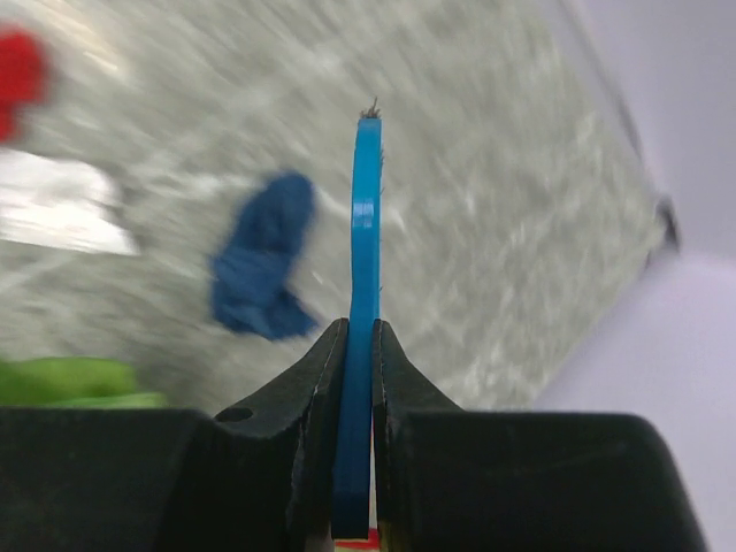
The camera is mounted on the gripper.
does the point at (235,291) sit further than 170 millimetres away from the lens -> Yes
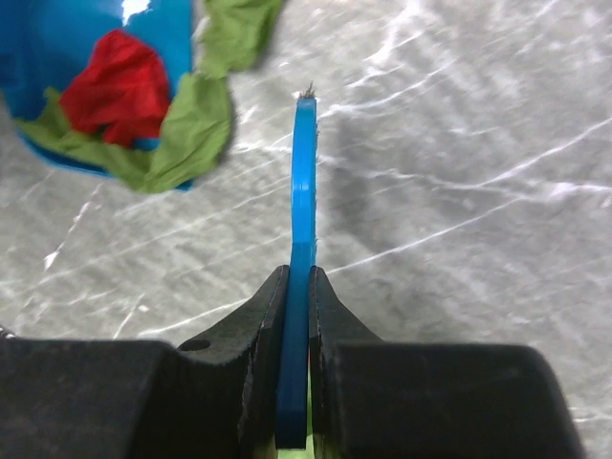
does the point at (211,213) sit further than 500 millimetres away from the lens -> No
